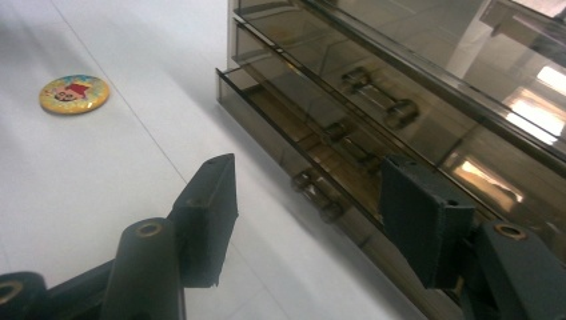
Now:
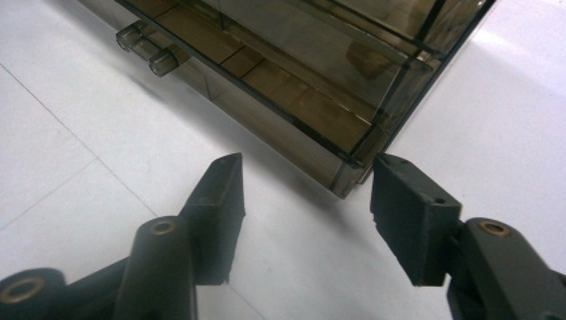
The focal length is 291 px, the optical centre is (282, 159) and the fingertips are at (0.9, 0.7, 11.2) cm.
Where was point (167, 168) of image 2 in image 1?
[325, 309]
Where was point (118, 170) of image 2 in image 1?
[283, 303]
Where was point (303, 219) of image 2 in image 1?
out of view
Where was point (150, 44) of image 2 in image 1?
[322, 196]
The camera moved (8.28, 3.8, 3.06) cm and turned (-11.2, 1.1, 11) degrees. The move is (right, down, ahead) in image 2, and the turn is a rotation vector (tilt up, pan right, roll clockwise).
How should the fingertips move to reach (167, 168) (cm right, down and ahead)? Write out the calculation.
In image 1: (325, 309)
Lens distortion: small
With the camera's turn undone = (325, 309) rotated by (11.2, -1.1, -11) degrees = (337, 233)
Disparity in x = 337 - 167 = 170 px
Pixels from centre = 337 - 282 = 55 px
Depth = (focal length · move right - pixels from centre · move ahead) / disparity = (291 · 8.28 - 55 · 3.06) / 170 = (2409.48 - 168.3) / 170 = 2241.18 / 170 = 13.2 cm
Right of the camera = (x - centre x) · depth / focal length = (167 - 282) · 13.2 / 291 = -5.2 cm
Down from the camera = (y - centre y) · depth / focal length = (168 - 159) · 13.2 / 291 = 0.4 cm
Offset = (right, down, depth) - fingertips = (-5.2, 0.4, 13.2) - (0.9, 0.7, 11.2) = (-6.1, -0.3, 2.0) cm
Between the fingers? no
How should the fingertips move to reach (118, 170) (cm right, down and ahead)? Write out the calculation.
In image 1: (283, 303)
Lens distortion: small
With the camera's turn undone = (283, 303) rotated by (11.2, -1.1, -11) degrees = (298, 236)
Disparity in x = 298 - 118 = 180 px
Pixels from centre = 298 - 282 = 16 px
Depth = (focal length · move right - pixels from centre · move ahead) / disparity = (291 · 8.28 - 16 · 3.06) / 180 = (2409.48 - 48.96) / 180 = 2360.52 / 180 = 13.1 cm
Right of the camera = (x - centre x) · depth / focal length = (118 - 282) · 13.1 / 291 = -7.4 cm
Down from the camera = (y - centre y) · depth / focal length = (170 - 159) · 13.1 / 291 = 0.5 cm
Offset = (right, down, depth) - fingertips = (-7.4, 0.5, 13.1) - (0.9, 0.7, 11.2) = (-8.3, -0.2, 1.9) cm
Between the fingers? no
